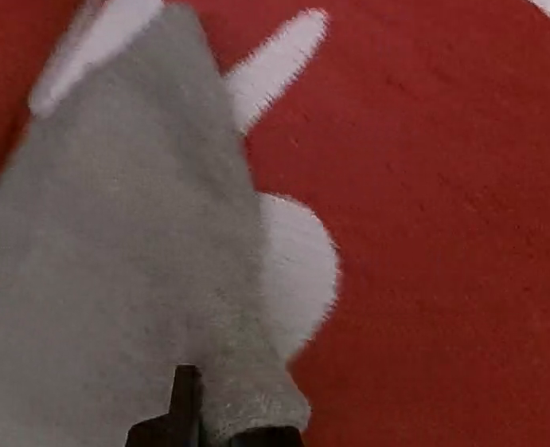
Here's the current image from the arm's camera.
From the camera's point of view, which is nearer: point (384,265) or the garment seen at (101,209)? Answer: Point (384,265)
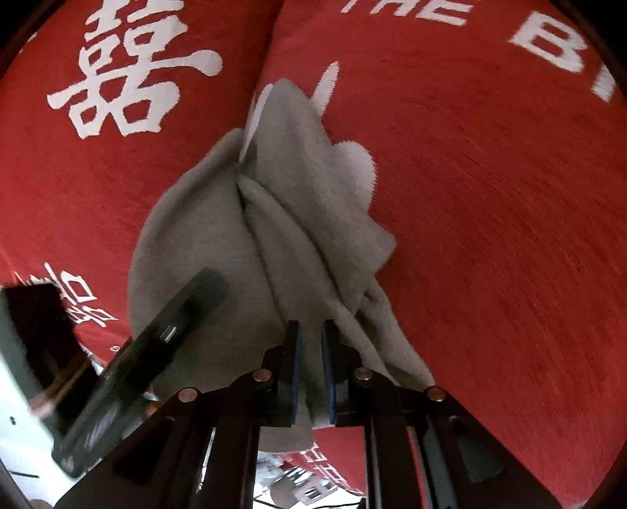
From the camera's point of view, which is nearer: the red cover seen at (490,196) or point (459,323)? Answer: The red cover seen at (490,196)
